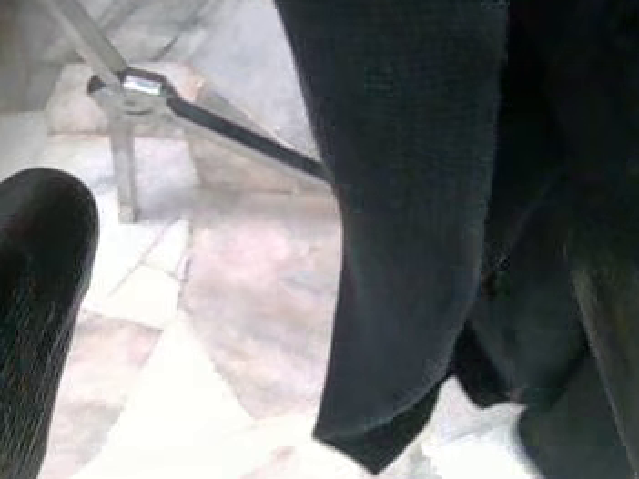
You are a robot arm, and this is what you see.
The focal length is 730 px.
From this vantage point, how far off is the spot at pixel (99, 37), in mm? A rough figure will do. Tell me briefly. Its depth is about 592 mm.
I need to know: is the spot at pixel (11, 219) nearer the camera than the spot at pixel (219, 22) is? Yes.
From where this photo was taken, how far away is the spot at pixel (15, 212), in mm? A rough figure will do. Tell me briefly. About 82 mm from the camera.
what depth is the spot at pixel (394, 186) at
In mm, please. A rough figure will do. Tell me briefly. It's about 99 mm away.
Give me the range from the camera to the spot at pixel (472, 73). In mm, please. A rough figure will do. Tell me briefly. The spot at pixel (472, 73) sits about 82 mm away.
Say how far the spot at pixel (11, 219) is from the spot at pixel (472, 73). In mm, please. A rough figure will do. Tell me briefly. Somewhere around 54 mm.
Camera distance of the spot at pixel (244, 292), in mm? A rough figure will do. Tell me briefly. Around 830 mm.
